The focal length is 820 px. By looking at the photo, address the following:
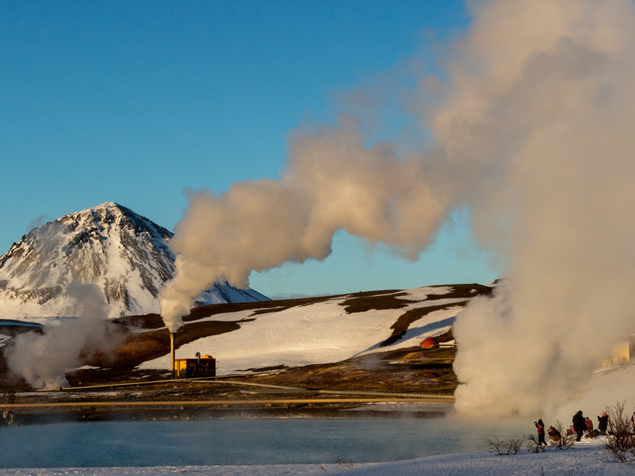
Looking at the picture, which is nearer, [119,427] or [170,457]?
[170,457]

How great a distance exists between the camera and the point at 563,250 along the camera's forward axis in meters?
65.4

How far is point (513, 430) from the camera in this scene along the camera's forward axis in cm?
5606

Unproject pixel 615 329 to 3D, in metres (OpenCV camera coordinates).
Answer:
(25.31, 7.83, 68.46)

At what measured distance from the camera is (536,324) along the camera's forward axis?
221ft

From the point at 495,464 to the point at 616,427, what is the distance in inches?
271

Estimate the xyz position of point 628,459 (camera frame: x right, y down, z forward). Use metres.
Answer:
(9.95, 7.10, 25.66)

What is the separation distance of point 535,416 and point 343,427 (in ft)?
51.7

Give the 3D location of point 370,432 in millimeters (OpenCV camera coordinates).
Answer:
(3798, 13989, 58257)

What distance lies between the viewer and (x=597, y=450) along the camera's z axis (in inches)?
1177

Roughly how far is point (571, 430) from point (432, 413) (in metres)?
33.4

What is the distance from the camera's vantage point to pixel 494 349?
227ft

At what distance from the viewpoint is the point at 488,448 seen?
4234 centimetres

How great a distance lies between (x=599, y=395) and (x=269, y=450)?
93.5 ft

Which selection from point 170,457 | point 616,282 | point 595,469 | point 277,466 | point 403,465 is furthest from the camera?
point 616,282

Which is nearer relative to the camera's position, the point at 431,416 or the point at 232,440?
the point at 232,440

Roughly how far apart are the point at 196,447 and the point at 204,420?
24.6m

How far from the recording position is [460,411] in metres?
71.5

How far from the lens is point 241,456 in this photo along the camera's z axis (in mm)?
44504

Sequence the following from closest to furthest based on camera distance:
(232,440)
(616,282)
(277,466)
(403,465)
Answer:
1. (403,465)
2. (277,466)
3. (232,440)
4. (616,282)

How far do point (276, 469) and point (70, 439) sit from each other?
33.1m

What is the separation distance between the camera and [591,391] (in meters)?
64.2

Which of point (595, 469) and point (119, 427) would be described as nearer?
point (595, 469)
